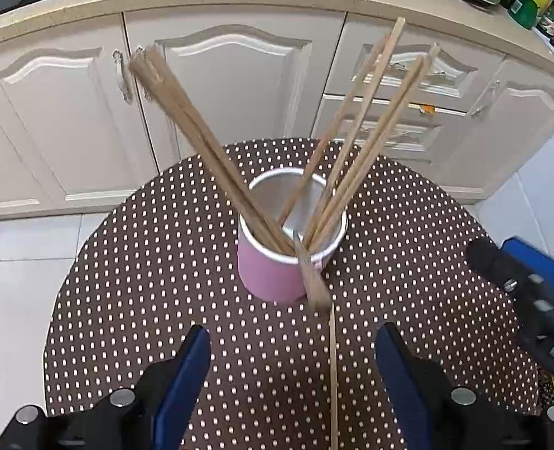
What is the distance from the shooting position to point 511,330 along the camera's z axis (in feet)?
1.095

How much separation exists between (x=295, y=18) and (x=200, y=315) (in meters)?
0.518

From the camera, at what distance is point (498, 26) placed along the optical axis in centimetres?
57.1

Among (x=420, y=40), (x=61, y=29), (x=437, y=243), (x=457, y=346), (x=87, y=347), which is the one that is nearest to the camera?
(x=87, y=347)

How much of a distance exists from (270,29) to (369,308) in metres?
0.504

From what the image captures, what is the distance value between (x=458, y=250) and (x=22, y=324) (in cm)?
121.7

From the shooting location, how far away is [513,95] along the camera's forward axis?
69.8 cm

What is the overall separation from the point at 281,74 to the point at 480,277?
1.742ft

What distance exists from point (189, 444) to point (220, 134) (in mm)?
690

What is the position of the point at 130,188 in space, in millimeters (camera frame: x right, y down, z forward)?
(-435, -113, 958)

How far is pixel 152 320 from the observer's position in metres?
0.303

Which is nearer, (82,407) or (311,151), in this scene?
(82,407)

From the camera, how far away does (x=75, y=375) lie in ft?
0.876

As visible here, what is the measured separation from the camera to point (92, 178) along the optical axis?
34.89 inches

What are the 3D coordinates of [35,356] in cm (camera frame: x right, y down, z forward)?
(-77.8, 40.3, 84.0)

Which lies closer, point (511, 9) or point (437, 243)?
point (437, 243)

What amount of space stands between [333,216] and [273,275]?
6.4cm

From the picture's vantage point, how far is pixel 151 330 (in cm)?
29.9

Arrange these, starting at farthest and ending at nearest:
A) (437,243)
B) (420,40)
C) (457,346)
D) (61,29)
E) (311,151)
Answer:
(420,40) → (61,29) → (311,151) → (437,243) → (457,346)

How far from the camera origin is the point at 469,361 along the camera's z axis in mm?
313

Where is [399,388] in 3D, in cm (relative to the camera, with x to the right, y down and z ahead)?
(3.6, 4.8, 9.0)

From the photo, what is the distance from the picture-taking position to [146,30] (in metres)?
0.519
